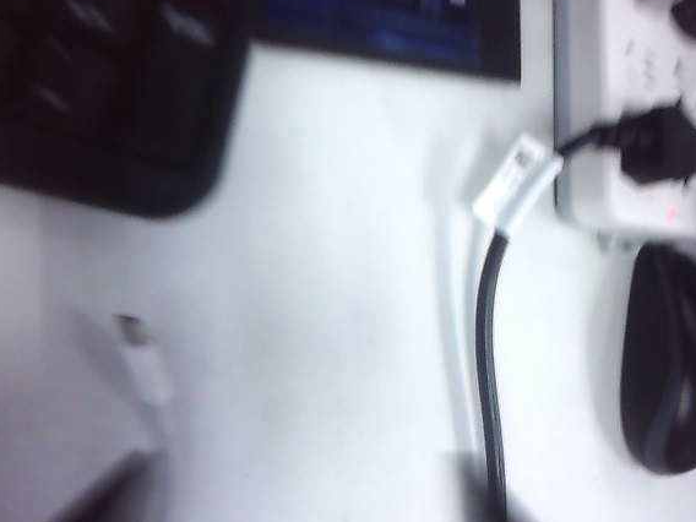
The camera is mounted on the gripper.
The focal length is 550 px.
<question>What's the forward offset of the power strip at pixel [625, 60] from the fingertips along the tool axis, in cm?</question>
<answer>18.9cm</answer>
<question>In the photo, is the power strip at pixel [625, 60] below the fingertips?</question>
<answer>no</answer>
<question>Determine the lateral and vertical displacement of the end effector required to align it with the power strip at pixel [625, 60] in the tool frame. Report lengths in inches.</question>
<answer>4.9in to the right and 1.1in up</answer>
